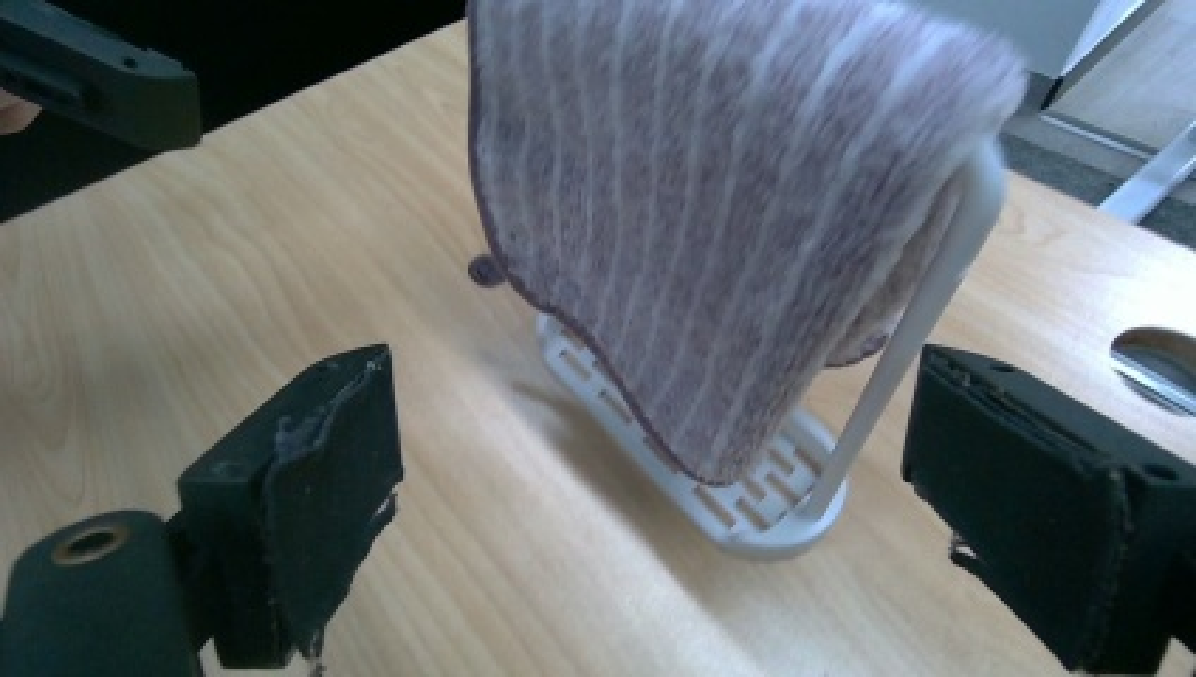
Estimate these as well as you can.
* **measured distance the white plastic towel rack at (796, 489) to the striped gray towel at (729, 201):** 0.161 metres
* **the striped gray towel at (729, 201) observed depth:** 0.139 metres
